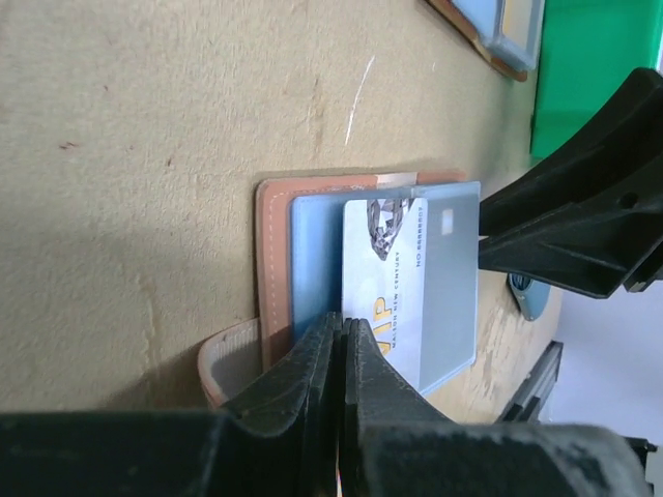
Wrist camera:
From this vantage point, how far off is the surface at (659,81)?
20.3 cm
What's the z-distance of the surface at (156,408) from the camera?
11.6 cm
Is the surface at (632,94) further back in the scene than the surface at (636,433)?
no
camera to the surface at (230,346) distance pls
13.1 cm
